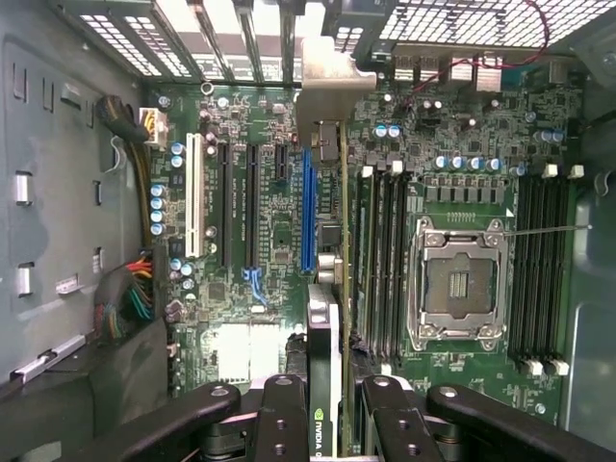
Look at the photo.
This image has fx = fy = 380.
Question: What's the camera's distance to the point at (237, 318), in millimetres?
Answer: 283 millimetres

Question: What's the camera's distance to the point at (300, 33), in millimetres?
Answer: 193 millimetres

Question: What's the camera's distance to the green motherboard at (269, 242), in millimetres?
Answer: 280 millimetres

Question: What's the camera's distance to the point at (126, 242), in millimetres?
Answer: 253 millimetres

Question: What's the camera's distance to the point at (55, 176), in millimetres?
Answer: 177 millimetres

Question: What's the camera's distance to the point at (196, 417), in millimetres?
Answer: 87 millimetres

